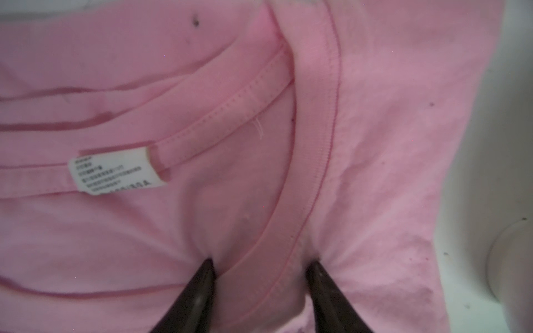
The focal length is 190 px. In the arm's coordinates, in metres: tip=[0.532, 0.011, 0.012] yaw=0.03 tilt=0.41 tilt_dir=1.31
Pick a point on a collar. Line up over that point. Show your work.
Collar: at (316, 144)
Spot straight below the gripper: (264, 268)
Offset right in the image: about 0.021 m
Offset up in the image: about 0.058 m
Image right, in the arm's axes = (cos(yaw), sin(yaw)) = (cos(0.03), sin(0.03)) = (1.000, 0.030)
Image up, in the arm's axes = (-sin(yaw), cos(yaw)) = (-0.030, 1.000)
Move = offset right * image right + offset up * image up = 0.021 * (1.000, 0.030) + 0.058 * (-0.030, 1.000) = (0.019, 0.059) m
Goal = tip + move = (0.532, 0.011) + (0.019, 0.059) = (0.551, 0.070) m
Distance to move = sqrt(0.019^2 + 0.059^2) = 0.062 m
Lined up already (within 0.02 m)? 0.062 >= 0.02, so no
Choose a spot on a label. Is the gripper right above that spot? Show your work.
Label: at (115, 173)
Spot straight below the gripper: (264, 268)
Offset right in the image: about -0.064 m
Offset up in the image: about 0.048 m
Image right, in the arm's axes = (cos(yaw), sin(yaw)) = (cos(0.03), sin(0.03)) = (1.000, 0.030)
Image up, in the arm's axes = (-sin(yaw), cos(yaw)) = (-0.030, 1.000)
Move = offset right * image right + offset up * image up = -0.064 * (1.000, 0.030) + 0.048 * (-0.030, 1.000) = (-0.065, 0.046) m
Goal = tip + move = (0.532, 0.011) + (-0.065, 0.046) = (0.467, 0.057) m
Distance to move = sqrt((-0.065)^2 + 0.046^2) = 0.080 m
Lined up (within 0.02 m)? 0.080 >= 0.02, so no
